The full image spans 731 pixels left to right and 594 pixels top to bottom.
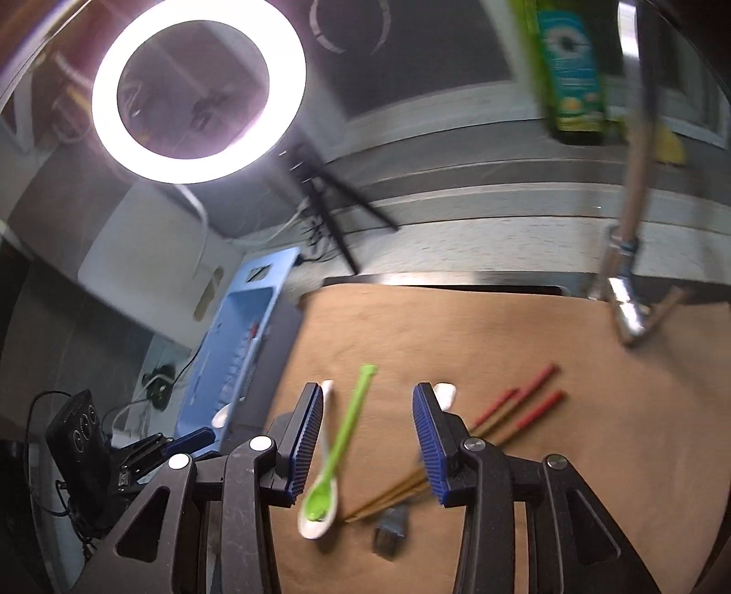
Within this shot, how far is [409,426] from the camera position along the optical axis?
245mm

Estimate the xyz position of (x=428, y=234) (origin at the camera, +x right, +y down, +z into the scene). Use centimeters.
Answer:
(9.1, -12.3, 39.8)

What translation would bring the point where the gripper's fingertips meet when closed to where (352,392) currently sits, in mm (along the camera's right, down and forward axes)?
(-16, 42, 161)

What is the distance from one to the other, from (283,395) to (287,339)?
0.08m

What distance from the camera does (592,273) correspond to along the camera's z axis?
24.7 centimetres

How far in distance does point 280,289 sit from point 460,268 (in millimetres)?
232

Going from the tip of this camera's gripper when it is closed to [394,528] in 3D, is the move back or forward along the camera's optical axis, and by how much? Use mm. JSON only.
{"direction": "forward", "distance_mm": 63}

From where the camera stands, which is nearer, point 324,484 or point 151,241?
point 324,484

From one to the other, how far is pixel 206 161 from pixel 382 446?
385 mm

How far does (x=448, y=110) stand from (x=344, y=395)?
0.43 metres

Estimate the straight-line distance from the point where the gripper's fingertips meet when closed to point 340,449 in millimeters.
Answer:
162

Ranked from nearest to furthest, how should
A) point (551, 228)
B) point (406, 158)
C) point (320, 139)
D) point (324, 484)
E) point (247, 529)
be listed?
point (247, 529), point (324, 484), point (551, 228), point (406, 158), point (320, 139)

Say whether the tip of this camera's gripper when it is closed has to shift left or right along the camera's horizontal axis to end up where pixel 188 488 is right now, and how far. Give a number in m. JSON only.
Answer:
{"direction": "left", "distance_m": 0.049}

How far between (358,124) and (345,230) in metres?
0.20

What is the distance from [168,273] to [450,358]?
60.9 centimetres

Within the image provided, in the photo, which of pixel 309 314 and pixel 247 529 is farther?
pixel 309 314

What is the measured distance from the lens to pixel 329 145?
18.14 inches

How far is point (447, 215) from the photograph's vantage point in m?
0.38

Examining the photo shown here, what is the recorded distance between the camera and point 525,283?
0.942 ft

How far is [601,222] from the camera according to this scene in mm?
261

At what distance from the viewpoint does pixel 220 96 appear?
0.26 meters

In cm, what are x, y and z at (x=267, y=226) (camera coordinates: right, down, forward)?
(-21.4, -19.6, 56.1)

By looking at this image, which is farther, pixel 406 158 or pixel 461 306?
pixel 406 158

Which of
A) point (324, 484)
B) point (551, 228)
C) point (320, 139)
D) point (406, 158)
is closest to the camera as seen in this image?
point (324, 484)

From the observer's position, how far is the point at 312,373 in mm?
328

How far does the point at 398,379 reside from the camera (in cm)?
27.2

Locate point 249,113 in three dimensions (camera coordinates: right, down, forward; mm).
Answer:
(-132, -230, 235)
